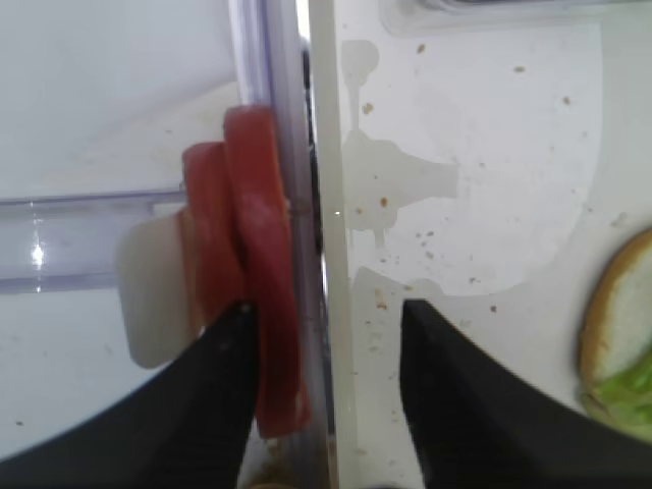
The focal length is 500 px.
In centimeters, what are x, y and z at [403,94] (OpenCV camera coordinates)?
(2.5, -4.2, 16.6)

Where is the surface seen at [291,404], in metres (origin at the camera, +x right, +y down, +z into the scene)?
(-0.009, 0.045, 0.124)

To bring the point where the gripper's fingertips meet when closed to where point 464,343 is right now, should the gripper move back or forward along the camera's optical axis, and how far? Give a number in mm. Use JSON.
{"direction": "back", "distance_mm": 27}

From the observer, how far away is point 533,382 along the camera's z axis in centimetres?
19.7

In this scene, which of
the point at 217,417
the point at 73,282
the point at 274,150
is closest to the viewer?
the point at 217,417

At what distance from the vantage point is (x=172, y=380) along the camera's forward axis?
82 mm

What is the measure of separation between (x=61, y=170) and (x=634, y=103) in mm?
194

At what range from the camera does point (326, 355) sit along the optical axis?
19.1 centimetres

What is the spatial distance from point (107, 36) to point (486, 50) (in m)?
0.12

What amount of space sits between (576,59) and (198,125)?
0.13 metres

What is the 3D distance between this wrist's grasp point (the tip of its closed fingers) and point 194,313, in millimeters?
40

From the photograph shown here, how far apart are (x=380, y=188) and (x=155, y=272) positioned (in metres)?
0.08

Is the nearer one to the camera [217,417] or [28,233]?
[217,417]

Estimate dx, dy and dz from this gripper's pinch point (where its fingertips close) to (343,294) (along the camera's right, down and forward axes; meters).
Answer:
(0.005, -0.001, 0.064)

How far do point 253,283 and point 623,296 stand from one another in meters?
0.13

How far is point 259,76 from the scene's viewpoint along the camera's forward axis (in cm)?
16.5

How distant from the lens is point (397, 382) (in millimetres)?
197

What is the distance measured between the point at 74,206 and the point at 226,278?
3.37 inches

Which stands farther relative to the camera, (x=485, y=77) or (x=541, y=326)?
(x=541, y=326)

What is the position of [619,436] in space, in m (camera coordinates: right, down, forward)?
(0.037, 0.027, 0.064)

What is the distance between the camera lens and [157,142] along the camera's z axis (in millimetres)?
171

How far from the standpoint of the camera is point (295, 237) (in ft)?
0.59

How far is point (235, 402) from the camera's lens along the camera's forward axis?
0.10 m

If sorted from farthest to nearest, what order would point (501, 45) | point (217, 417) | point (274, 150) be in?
point (501, 45) > point (274, 150) > point (217, 417)

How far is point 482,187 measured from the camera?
0.17 m

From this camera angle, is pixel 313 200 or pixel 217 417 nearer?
pixel 217 417

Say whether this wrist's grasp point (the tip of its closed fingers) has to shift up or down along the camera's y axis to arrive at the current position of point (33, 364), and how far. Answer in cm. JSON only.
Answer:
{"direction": "down", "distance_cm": 2.7}
